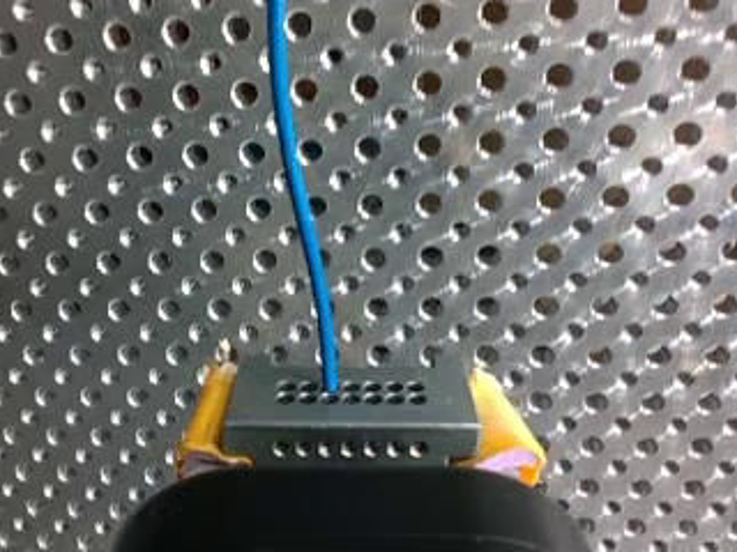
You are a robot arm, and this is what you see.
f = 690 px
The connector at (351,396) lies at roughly 117 mm from the camera.
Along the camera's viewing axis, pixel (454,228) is 247 mm out.
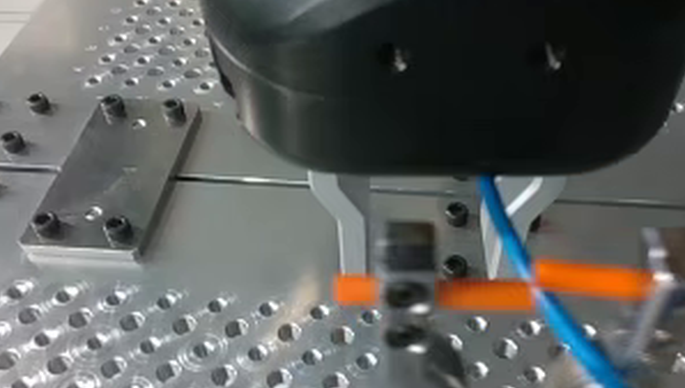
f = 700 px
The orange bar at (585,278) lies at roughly 69 mm from the camera.
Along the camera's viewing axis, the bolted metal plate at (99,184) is 317 mm out.
